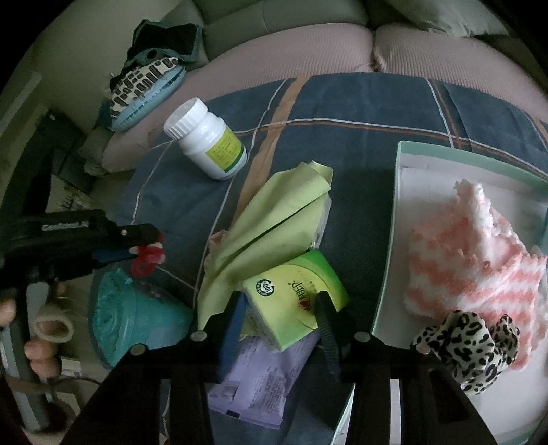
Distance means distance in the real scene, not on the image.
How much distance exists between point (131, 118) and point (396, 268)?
102.9cm

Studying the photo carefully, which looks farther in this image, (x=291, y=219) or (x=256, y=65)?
(x=256, y=65)

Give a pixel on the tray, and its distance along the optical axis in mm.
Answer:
[401, 251], 134 mm

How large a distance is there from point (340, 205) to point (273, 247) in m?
0.070

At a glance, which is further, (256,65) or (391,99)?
(256,65)

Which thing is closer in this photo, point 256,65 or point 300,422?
point 300,422

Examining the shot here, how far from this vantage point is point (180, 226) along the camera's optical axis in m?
0.243

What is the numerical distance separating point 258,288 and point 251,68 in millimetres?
541

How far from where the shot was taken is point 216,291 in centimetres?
14.7

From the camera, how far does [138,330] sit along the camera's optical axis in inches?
5.14

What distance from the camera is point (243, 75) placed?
15.44 inches

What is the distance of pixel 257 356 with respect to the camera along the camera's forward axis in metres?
0.128

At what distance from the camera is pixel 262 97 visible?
28.6 centimetres

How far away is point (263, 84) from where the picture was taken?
1.030 feet

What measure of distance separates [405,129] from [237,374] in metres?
0.265

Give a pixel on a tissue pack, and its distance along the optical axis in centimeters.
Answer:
[295,294], 11.8 centimeters

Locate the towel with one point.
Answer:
(476,253)

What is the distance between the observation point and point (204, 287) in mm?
155

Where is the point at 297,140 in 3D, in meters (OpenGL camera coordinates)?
(0.022, 0.111, -0.213)

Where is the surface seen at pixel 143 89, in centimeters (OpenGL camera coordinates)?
(-59.0, 66.9, -60.1)
